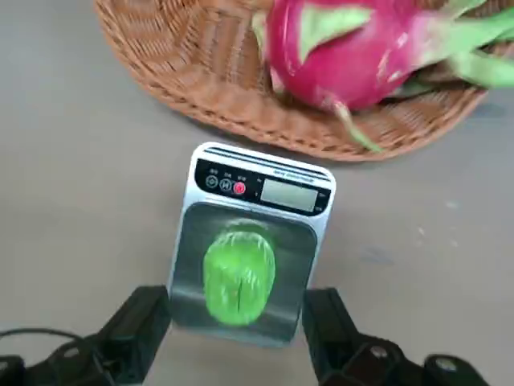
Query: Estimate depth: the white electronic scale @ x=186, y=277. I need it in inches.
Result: It's about 12.8 in away.
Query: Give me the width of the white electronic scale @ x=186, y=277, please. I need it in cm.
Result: Best guess: 14.3 cm.
